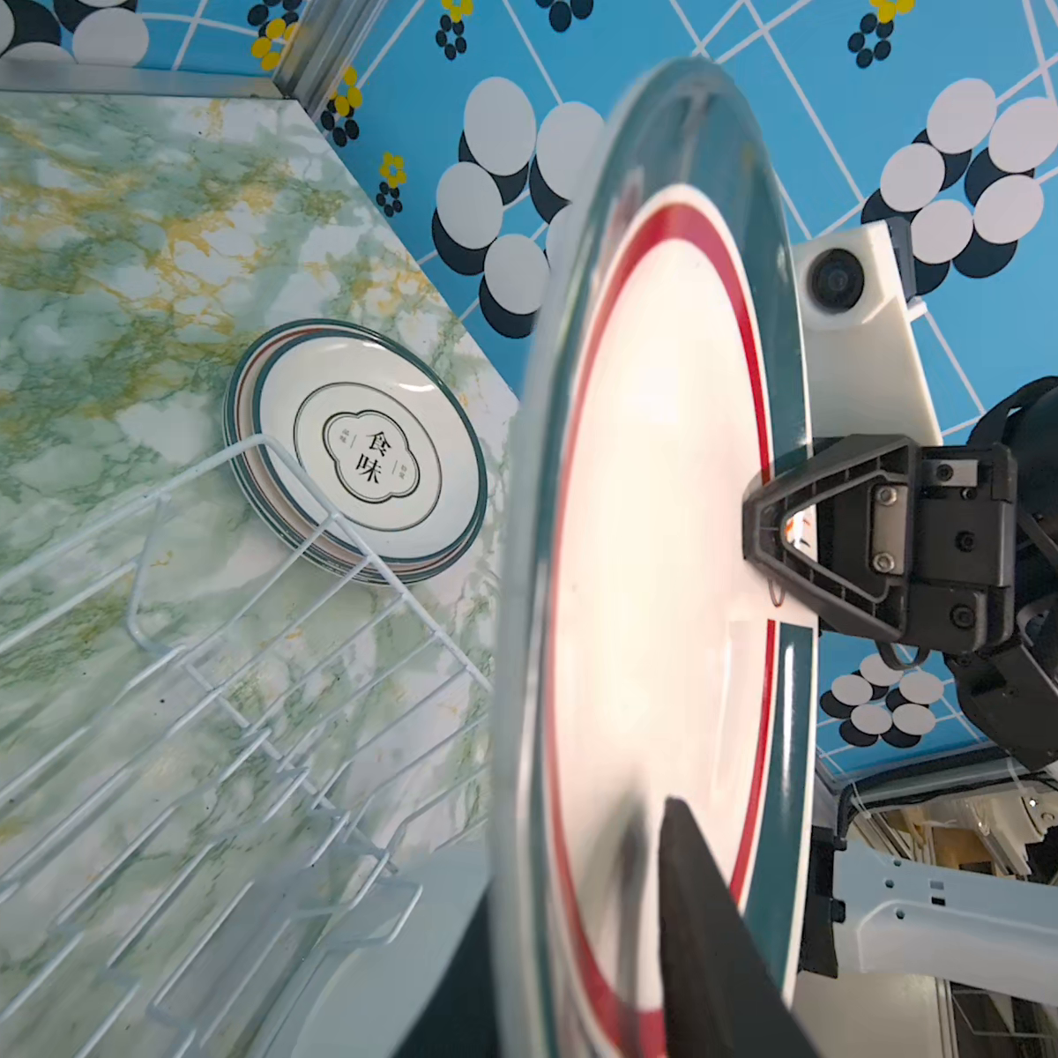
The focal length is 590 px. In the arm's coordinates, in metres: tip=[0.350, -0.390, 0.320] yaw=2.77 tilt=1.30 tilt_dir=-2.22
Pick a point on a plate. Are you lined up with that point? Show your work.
Plate: at (656, 472)
Where the gripper would land, going straight down: (85, 973)
Error right in the image ~ -0.012 m (as if seen from straight overhead; perspective puts the point's pixel right of the landing spot)
Error up in the image ~ 0.048 m
Image right, in the arm's axes = (cos(yaw), sin(yaw)) = (cos(2.77), sin(2.77)) = (-0.932, 0.363)
Image up, in the arm's axes = (-sin(yaw), cos(yaw)) = (-0.363, -0.932)
Move = error right * image right + error up * image up = -0.012 * (-0.932, 0.363) + 0.048 * (-0.363, -0.932) = (-0.006, -0.049) m
Goal = tip + move = (0.350, -0.390) + (-0.006, -0.049) = (0.344, -0.439) m
Length of the move = sqrt((-0.006)**2 + (-0.049)**2) = 0.049 m
Lined up (within 0.02 m)? 0.049 >= 0.02, so no
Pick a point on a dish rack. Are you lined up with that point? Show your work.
Dish rack: at (63, 821)
Where the gripper would land, going straight down: (85, 973)
Error right in the image ~ -0.034 m
Error up in the image ~ 0.048 m
Image right, in the arm's axes = (cos(yaw), sin(yaw)) = (cos(2.77), sin(2.77)) = (-0.932, 0.363)
Image up, in the arm's axes = (-sin(yaw), cos(yaw)) = (-0.363, -0.932)
Move = error right * image right + error up * image up = -0.034 * (-0.932, 0.363) + 0.048 * (-0.363, -0.932) = (0.014, -0.057) m
Goal = tip + move = (0.350, -0.390) + (0.014, -0.057) = (0.364, -0.447) m
Length of the move = sqrt(0.014**2 + (-0.057)**2) = 0.059 m
Lined up (within 0.02 m)? 0.059 >= 0.02, so no
